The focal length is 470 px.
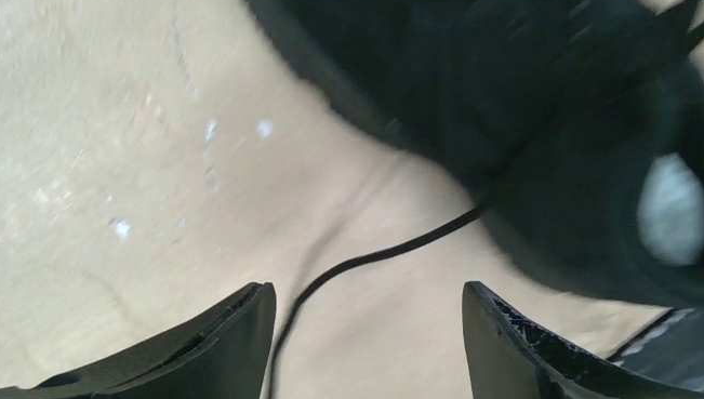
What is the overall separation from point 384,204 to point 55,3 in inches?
5.81

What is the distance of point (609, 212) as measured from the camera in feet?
0.47

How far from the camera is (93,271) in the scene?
0.20 metres

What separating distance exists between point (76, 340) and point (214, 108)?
0.11 metres

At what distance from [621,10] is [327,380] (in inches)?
8.00

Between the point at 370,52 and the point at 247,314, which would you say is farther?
the point at 370,52

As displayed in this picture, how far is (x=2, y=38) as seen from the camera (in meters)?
0.17

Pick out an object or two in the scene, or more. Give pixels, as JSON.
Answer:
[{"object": "loose lace", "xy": [359, 261]}]

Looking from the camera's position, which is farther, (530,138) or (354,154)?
(354,154)

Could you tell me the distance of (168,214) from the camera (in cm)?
20.0

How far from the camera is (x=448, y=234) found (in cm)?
23.3

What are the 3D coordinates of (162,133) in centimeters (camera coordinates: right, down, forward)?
(-7.5, -2.6, 19.2)

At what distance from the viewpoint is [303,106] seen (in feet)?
0.66

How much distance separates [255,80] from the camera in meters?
0.20

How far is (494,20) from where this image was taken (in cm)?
13.5

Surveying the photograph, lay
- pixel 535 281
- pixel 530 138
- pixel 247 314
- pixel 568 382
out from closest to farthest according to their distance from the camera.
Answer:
pixel 568 382, pixel 247 314, pixel 530 138, pixel 535 281

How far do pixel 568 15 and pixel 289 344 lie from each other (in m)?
0.18

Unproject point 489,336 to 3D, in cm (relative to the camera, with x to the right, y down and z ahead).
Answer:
(3.3, 3.3, 10.7)
